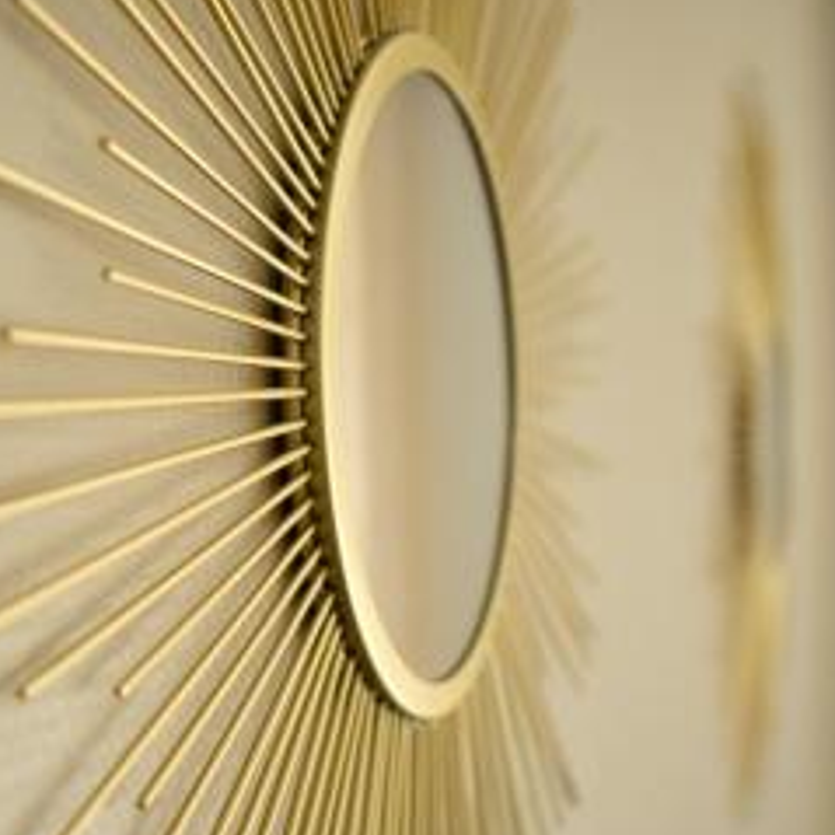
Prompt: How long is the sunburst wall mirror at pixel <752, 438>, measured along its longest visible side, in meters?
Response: about 0.66 metres

